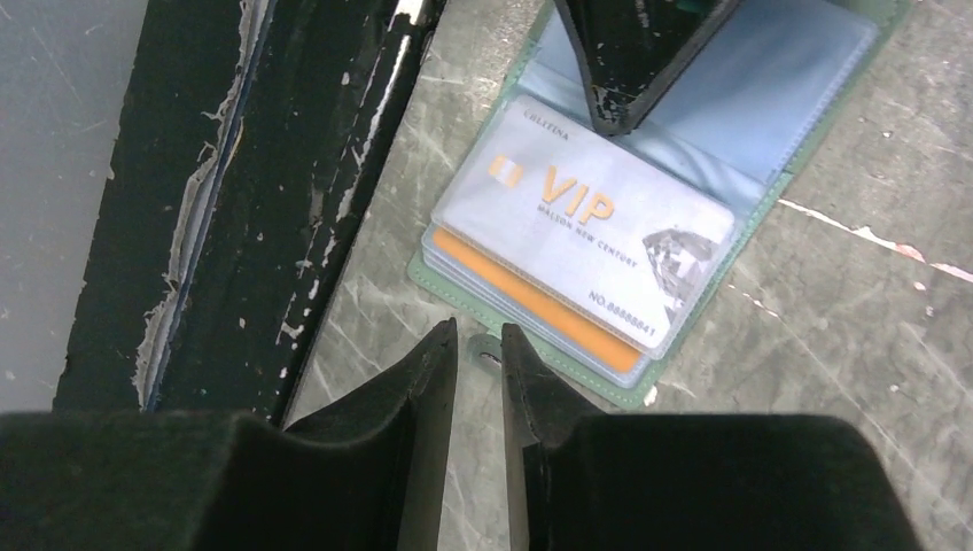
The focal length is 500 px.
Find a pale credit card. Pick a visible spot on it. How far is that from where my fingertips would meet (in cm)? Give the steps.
Where the fingertips would meet: pixel (476, 335), depth ≈ 14.9 cm
Pale credit card: pixel (559, 203), depth ≈ 18.2 cm
Forward = object depth - fingertip depth = 18.2 - 14.9 = 3.3 cm
Right of the fingertips ≈ 2.9 cm
Down from the fingertips ≈ -4.4 cm
Distance = √(forward² + right² + down²) = √(3.3² + 2.9² + (-4.4)²) = 6.2 cm
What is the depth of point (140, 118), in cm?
22.0
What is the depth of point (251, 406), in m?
0.23
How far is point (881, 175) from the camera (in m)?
0.16
